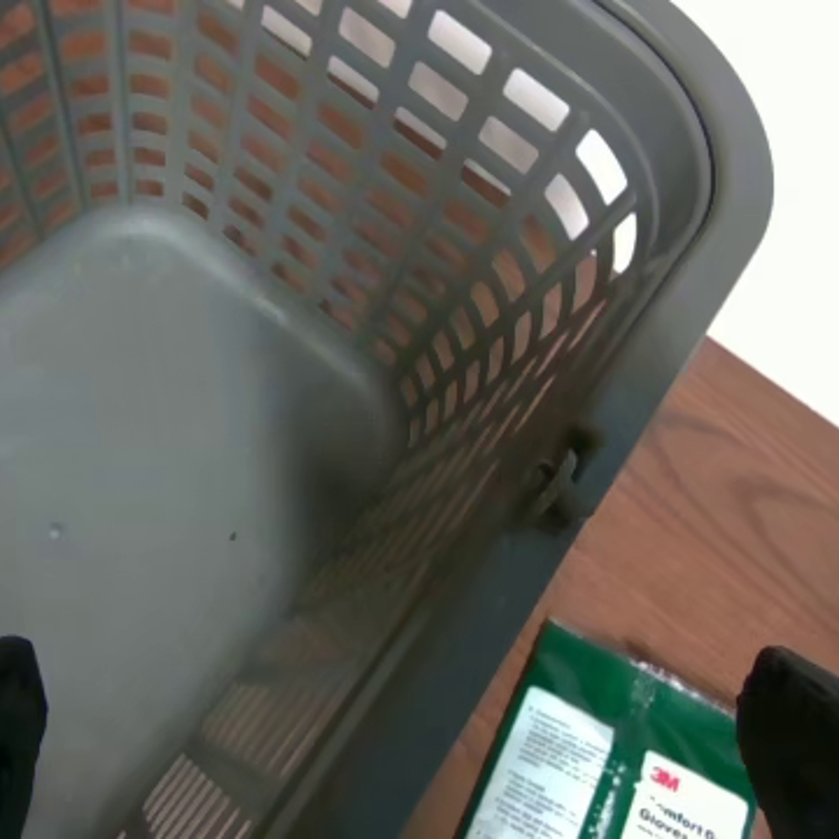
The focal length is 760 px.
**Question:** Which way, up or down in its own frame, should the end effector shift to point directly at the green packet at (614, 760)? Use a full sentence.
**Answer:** To aim directly at the green packet at (614, 760), the end effector must shift, in its own frame, down.

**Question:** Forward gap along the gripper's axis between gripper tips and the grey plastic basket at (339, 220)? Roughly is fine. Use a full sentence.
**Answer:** Projected onto the approach axis, the distance from the fingertips to the grey plastic basket at (339, 220) comes to 31 cm.

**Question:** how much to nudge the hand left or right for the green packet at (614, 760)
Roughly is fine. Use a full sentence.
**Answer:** Laterally, the green packet at (614, 760) lies away from the gripper tips by 12 cm to the right.

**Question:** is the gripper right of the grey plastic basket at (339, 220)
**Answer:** yep

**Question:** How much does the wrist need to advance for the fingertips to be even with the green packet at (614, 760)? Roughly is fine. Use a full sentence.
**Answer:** The fingertips would draw even with the green packet at (614, 760) after a forward move of 21 cm.

